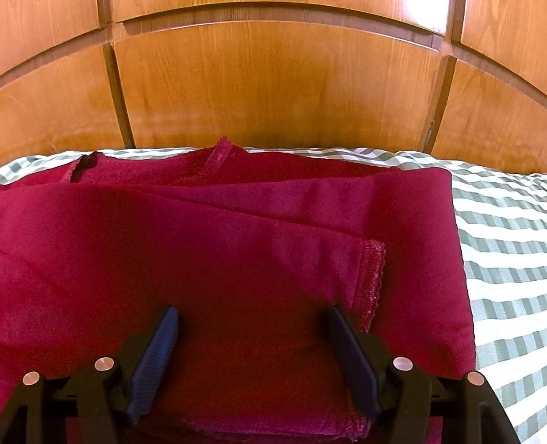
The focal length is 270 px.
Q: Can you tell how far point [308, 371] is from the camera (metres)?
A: 0.092 metres
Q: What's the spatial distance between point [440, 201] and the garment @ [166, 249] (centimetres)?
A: 16.1 centimetres
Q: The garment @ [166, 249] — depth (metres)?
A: 0.126 metres
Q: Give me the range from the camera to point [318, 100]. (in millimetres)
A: 284 millimetres
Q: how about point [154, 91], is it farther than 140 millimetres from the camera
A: Yes
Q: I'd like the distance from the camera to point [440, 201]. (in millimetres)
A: 149 millimetres
